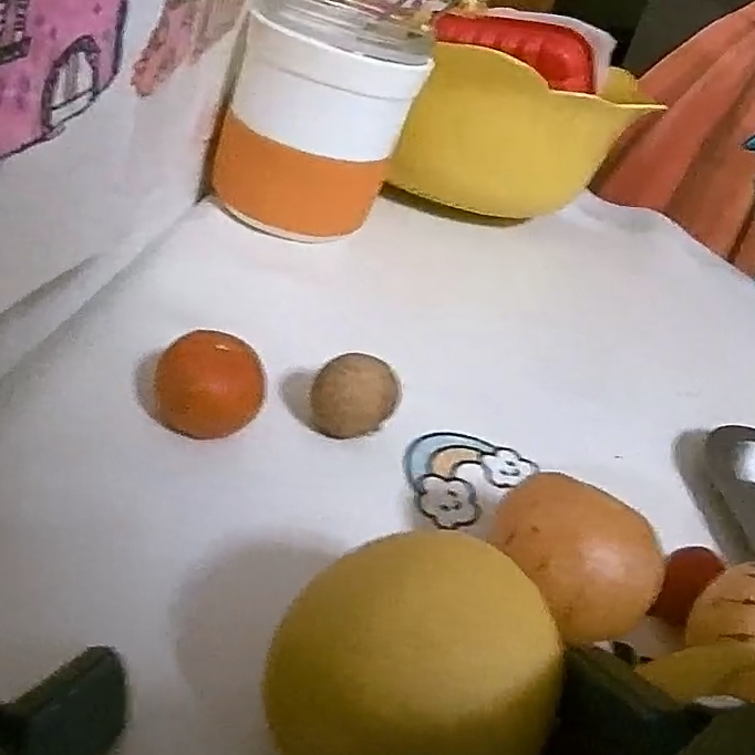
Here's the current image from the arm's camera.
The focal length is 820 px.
**If the big round yellow fruit at (413, 678) were picked up and set down right beside the orange-and-white cup, would it have moved mostly toward the camera or away from the camera?**
away from the camera

**Does the part of the yellow bowl at (500, 146) lie within pixel columns width / 2 to width?**
yes

**A rangefinder aimed at the orange-and-white cup accidentally measured the big round yellow fruit at (413, 678) instead. Is the resulting reading for the orange-and-white cup too high or too low?**
too low

